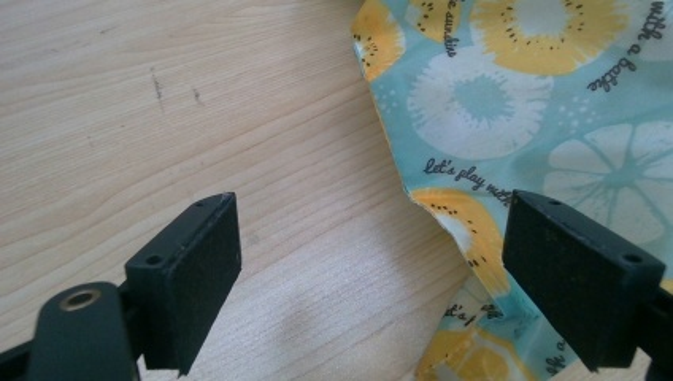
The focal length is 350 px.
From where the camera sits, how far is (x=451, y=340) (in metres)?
0.11

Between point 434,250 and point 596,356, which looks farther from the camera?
point 434,250

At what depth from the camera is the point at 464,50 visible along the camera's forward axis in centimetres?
13.0

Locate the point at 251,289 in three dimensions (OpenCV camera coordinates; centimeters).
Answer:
(-3.7, 4.3, 15.0)

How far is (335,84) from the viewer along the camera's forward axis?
206mm

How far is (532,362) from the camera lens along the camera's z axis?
0.339 feet

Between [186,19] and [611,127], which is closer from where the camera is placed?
[611,127]

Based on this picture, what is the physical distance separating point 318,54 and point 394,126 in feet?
0.37

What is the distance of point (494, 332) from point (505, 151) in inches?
2.39

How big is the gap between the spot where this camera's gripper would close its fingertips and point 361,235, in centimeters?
4.9

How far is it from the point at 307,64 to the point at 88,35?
15.8 cm

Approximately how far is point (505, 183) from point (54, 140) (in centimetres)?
23.3

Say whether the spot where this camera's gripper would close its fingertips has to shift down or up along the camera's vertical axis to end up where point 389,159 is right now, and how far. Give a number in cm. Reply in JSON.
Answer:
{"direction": "up", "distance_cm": 2.4}

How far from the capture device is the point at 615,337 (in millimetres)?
63

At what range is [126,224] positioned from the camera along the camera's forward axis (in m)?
0.17

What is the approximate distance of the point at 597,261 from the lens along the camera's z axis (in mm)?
65

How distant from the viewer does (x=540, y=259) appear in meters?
0.08

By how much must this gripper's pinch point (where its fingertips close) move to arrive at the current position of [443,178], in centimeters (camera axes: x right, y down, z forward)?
(2.9, -1.2, 1.0)

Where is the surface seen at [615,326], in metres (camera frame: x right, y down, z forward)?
(0.051, 0.025, 0.063)

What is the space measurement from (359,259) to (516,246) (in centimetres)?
7.8

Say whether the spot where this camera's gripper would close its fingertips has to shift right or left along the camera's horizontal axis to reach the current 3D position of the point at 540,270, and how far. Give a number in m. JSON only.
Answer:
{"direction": "right", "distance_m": 0.038}

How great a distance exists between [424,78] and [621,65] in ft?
0.20

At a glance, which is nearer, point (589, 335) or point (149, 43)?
point (589, 335)

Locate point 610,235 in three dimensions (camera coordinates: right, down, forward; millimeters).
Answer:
(56, 9, 69)

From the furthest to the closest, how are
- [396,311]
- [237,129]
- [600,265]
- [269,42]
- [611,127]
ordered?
[269,42], [237,129], [396,311], [611,127], [600,265]

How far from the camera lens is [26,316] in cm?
14.8

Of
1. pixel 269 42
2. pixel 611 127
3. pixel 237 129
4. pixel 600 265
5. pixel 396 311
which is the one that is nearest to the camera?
pixel 600 265
